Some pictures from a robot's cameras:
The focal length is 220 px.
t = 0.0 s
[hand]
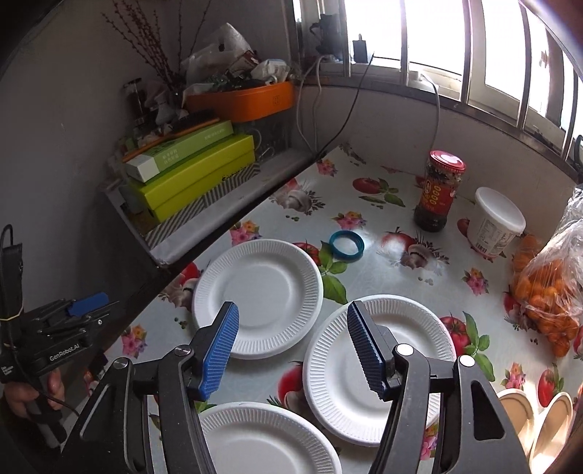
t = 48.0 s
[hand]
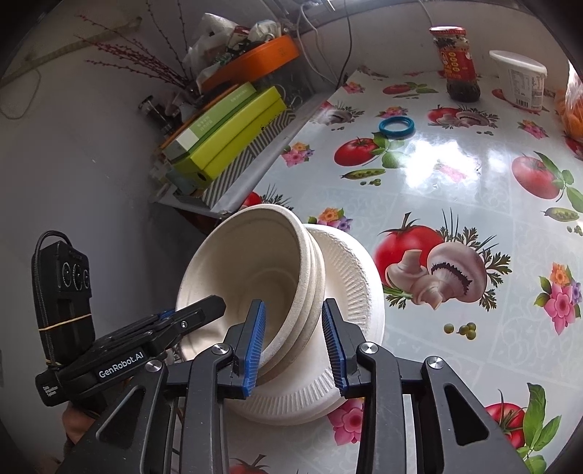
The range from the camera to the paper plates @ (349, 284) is 6.1 in.
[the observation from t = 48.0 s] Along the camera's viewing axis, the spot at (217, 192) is 16.8 in out.
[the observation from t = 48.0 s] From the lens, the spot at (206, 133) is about 16.1 in away.
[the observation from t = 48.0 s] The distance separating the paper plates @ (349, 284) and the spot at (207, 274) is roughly 4.9 in.
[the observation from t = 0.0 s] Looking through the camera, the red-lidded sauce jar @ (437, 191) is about 11.6 in away.
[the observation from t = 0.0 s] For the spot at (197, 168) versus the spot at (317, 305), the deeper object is the spot at (197, 168).
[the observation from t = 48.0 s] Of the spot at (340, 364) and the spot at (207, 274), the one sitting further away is the spot at (207, 274).
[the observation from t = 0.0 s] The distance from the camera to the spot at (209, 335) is 3.4 in.
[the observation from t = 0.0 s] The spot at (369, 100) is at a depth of 16.3 in.
